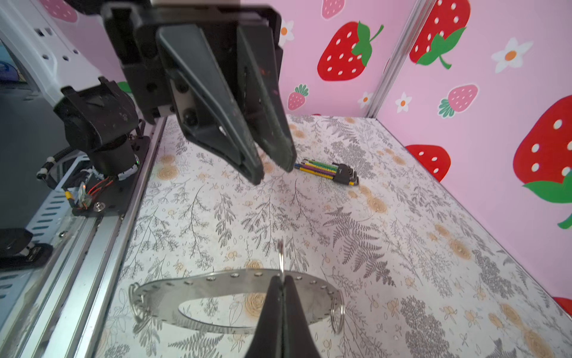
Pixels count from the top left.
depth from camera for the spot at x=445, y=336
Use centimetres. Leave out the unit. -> 29.0
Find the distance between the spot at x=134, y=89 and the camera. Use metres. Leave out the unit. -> 0.121
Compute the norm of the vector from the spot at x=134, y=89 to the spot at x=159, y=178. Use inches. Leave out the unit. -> 12.6
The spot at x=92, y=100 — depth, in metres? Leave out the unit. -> 0.282
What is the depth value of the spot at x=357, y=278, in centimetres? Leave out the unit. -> 32.6
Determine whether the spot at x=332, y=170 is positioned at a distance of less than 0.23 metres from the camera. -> No.
